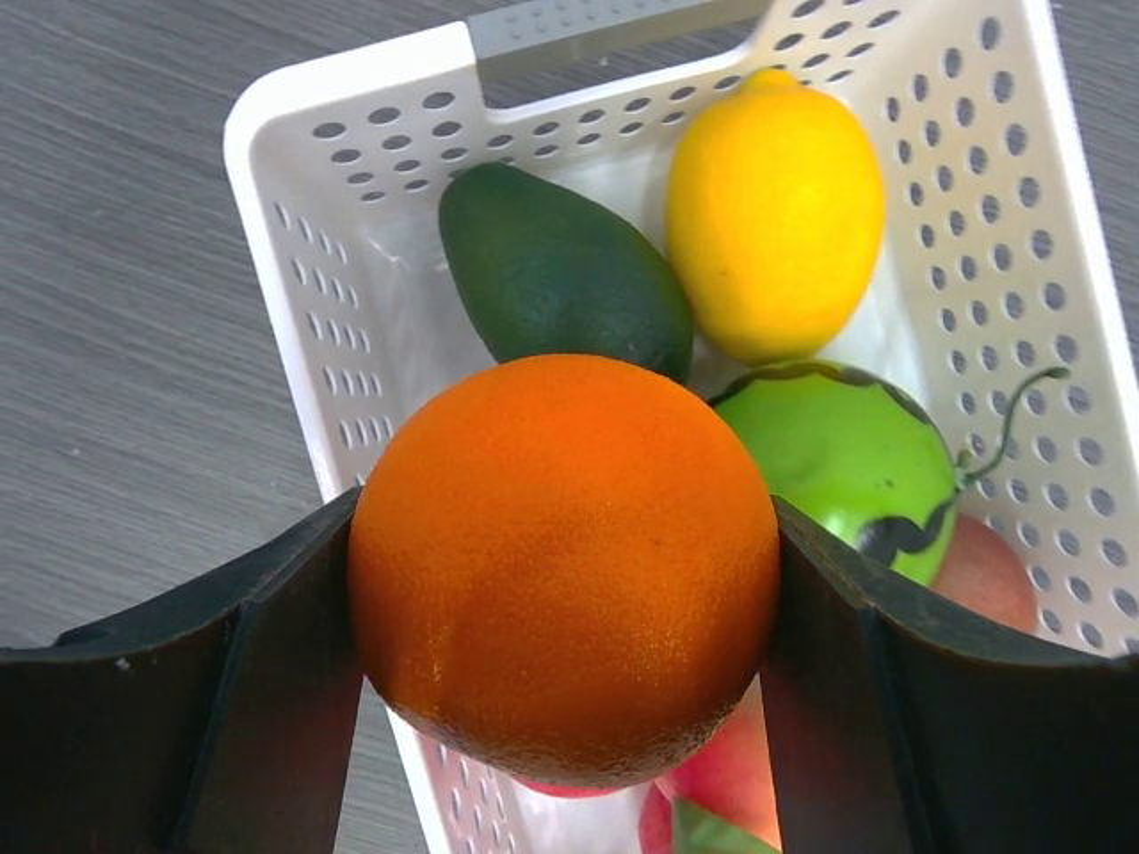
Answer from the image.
Q: Find the true width of the orange fruit located at (563, 541). Answer in inches. Reply in plain English.
A: The orange fruit located at (563, 541) measures 3 in across.
Q: How far from the camera would you say the lemon located at (776, 187) is, in inches? Reply in plain English.
A: Relative to the camera, the lemon located at (776, 187) sits at a depth of 8 in.
Q: What distance separates the orange fruit located at (563, 541) from the camera, in inches? Reply in plain English.
A: The camera is separated from the orange fruit located at (563, 541) by 4 in.
Q: camera to the green fruit located at (556, 276) distance pls
Answer in inches. Reply in plain English.
A: Seen from the camera, the green fruit located at (556, 276) lies at a depth of 8 in.
